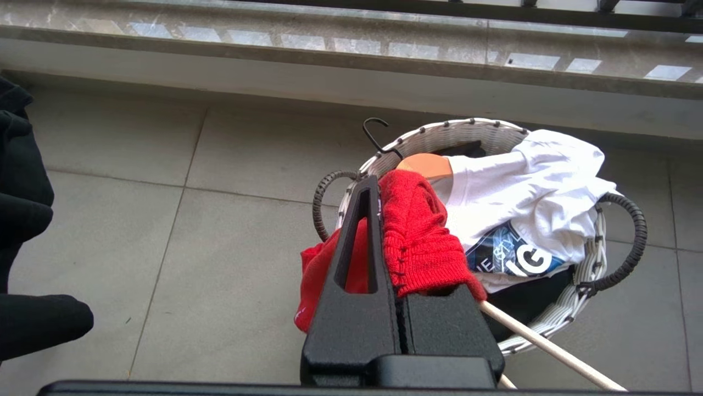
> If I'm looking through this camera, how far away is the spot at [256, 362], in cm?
81 cm
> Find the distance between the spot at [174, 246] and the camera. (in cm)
90 cm
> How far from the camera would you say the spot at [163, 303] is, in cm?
86 cm
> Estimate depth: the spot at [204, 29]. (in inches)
29 in
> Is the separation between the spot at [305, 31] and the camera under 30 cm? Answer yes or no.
no
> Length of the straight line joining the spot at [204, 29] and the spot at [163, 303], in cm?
64 cm
